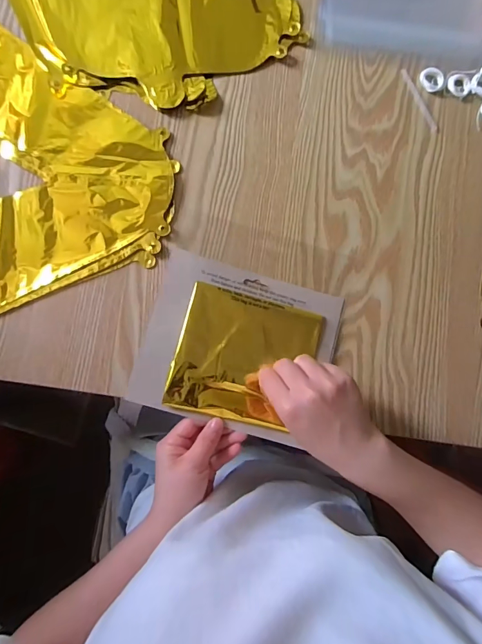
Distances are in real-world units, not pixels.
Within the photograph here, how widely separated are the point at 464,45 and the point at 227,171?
1.058 feet

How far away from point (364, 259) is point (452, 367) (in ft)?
0.502

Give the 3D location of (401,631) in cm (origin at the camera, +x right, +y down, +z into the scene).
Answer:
(9.6, 18.4, 23.4)

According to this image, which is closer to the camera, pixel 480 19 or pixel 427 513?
pixel 427 513

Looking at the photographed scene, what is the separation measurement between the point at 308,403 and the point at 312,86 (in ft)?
1.185

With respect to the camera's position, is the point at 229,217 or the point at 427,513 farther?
the point at 229,217

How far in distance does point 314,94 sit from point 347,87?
40 mm

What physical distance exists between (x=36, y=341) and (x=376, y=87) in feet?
1.558

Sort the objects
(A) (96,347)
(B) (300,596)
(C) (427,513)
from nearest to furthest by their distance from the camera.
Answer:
(B) (300,596)
(C) (427,513)
(A) (96,347)

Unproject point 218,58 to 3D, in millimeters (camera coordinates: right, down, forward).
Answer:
(-26, -298, 445)

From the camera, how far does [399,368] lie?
0.431 metres

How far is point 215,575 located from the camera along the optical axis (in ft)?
0.846

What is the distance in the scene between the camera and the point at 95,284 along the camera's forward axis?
421 millimetres

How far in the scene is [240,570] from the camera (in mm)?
262

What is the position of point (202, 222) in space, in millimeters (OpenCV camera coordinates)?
(-42, -109, 431)

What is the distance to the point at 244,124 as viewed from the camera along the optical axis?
444 millimetres

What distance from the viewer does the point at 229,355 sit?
1.327 feet

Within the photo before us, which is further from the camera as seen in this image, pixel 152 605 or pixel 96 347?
pixel 96 347

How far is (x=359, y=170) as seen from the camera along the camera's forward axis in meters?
0.450

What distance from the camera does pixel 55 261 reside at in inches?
16.42

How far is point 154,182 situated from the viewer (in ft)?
1.400

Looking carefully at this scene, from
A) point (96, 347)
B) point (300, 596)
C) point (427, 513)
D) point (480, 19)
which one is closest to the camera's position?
point (300, 596)

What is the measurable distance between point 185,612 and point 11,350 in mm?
303
